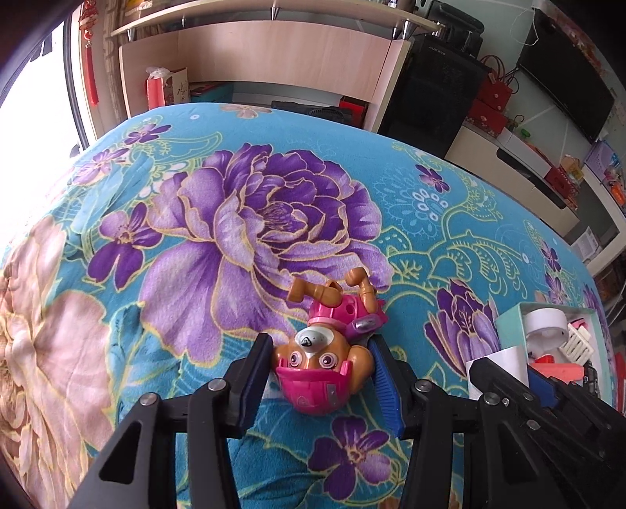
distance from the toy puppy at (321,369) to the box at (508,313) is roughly 167 mm
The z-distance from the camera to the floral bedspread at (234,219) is 166 mm.
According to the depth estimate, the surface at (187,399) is 72 mm from the camera.
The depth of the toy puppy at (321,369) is 93 mm.
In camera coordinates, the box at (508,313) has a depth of 152 mm.
